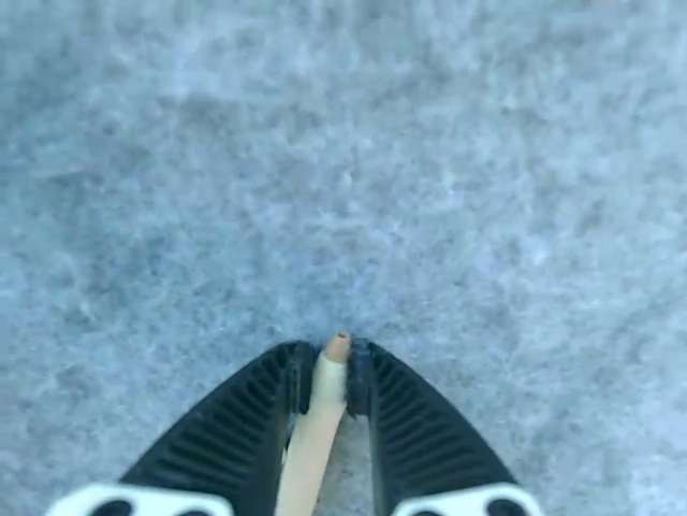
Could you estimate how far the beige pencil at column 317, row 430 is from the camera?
It's about 11.5 centimeters away.
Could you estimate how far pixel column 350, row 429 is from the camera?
It's about 12.0 centimeters away.
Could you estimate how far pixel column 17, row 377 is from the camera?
It's about 12.3 centimeters away.
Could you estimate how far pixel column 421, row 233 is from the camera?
It's about 10.4 centimeters away.
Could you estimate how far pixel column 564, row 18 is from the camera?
It's about 8.8 centimeters away.
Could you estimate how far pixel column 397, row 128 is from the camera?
It's about 9.6 centimeters away.
